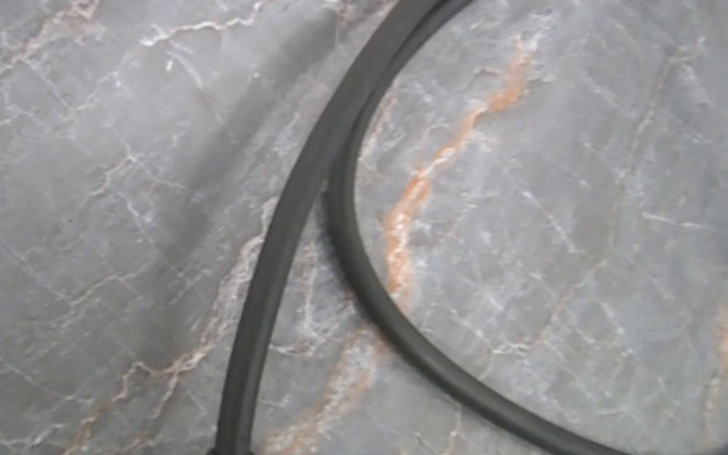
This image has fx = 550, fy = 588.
(1) Please determine whether the spot at x=200, y=65 is closer to the camera than the spot at x=448, y=110. True or false?
Solution: true
(2) How far does the spot at x=334, y=209 lie from the point of view of this shot? Answer in cm. Roughly is fine.
Solution: 15
(3) which one is more distant the spot at x=117, y=416 or the spot at x=671, y=63
Solution: spot at x=671, y=63
(4) Quick one: depth of the spot at x=543, y=271? Answer in cm. Roughly is fine.
Solution: 17
(5) Where along the depth axis is the spot at x=563, y=10, counting from the camera? Answer in cm. Roughly is fine.
Solution: 20
(6) dist the spot at x=200, y=65 to the spot at x=563, y=10? Answer in cm. Roughly is fine.
Solution: 12
